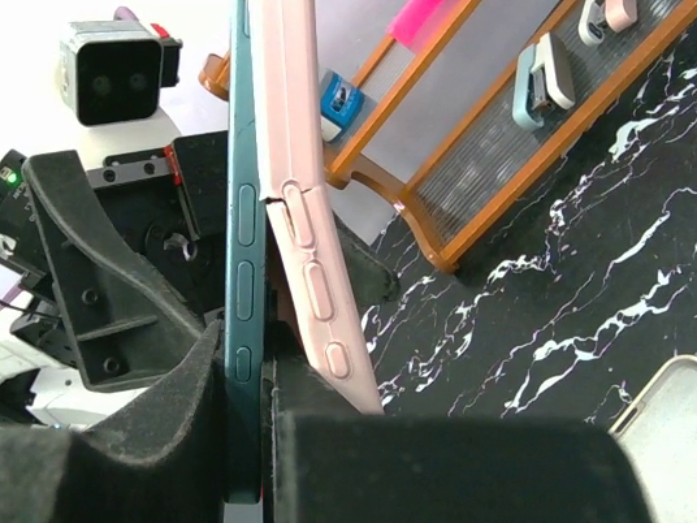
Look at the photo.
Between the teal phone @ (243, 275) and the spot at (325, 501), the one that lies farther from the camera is the teal phone @ (243, 275).
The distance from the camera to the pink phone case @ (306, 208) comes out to 104 millimeters.
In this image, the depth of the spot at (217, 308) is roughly 267 millimeters.
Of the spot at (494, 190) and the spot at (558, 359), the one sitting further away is the spot at (494, 190).
